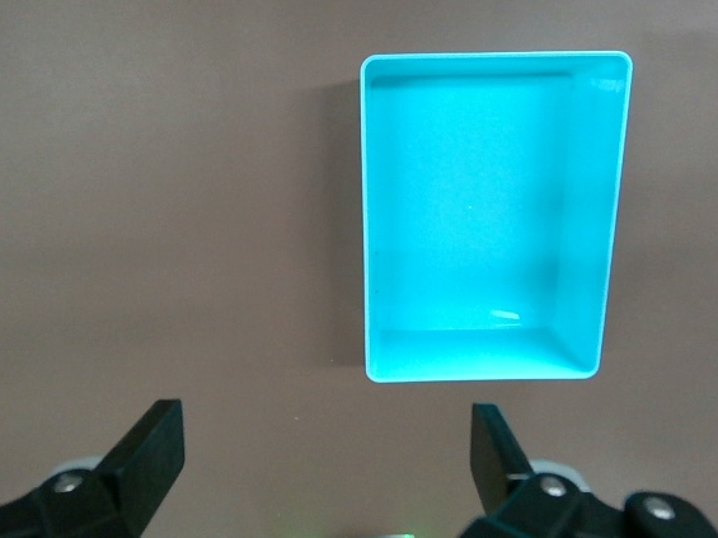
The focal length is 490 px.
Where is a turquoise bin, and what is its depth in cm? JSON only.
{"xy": [380, 214], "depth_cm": 56.3}
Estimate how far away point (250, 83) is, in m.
0.531
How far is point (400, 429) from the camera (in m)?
0.630
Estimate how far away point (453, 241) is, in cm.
56.9
